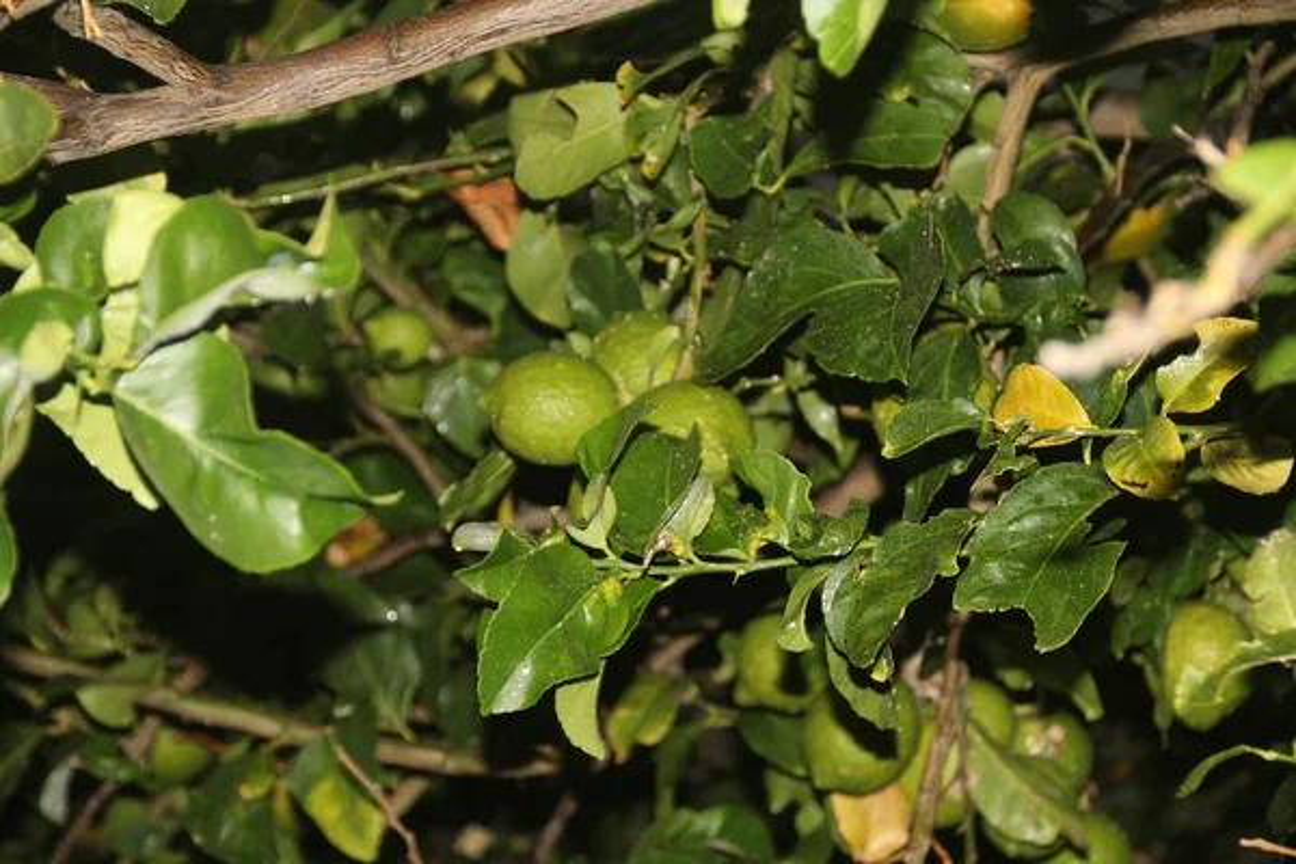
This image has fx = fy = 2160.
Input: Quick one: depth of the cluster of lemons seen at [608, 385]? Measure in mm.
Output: 903 mm.
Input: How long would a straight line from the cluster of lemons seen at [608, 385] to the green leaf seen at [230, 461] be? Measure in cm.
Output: 26.3 cm.
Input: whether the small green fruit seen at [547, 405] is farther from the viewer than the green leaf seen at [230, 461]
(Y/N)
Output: Y.
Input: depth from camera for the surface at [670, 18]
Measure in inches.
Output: 38.0 in.
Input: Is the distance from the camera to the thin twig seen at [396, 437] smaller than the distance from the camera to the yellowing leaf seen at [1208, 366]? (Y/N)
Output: N.
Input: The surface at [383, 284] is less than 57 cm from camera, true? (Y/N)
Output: N.
